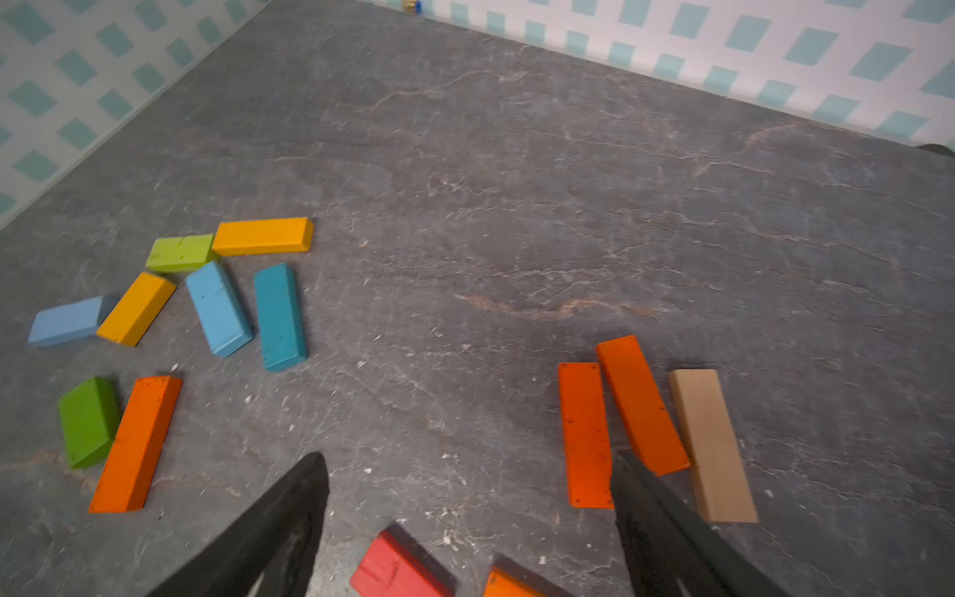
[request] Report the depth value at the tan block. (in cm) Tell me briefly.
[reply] The tan block lies at roughly 23.0 cm from the camera.
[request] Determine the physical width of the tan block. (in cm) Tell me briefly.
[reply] To fit around the tan block, the fingers should spread 3.5 cm.
